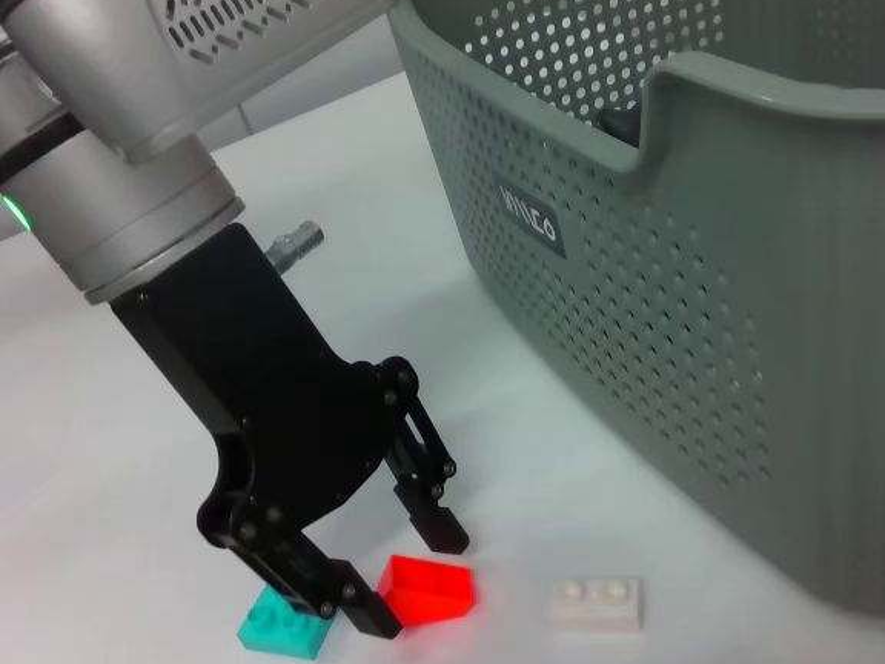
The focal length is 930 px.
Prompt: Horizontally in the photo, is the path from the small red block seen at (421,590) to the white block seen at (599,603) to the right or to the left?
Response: Right

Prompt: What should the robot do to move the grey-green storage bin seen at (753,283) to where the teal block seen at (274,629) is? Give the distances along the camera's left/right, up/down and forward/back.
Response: Left 6.0 inches; down 4.9 inches; forward 4.4 inches

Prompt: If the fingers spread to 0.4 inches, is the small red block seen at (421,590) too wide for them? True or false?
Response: True

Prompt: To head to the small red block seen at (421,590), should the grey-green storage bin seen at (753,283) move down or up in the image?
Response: Down

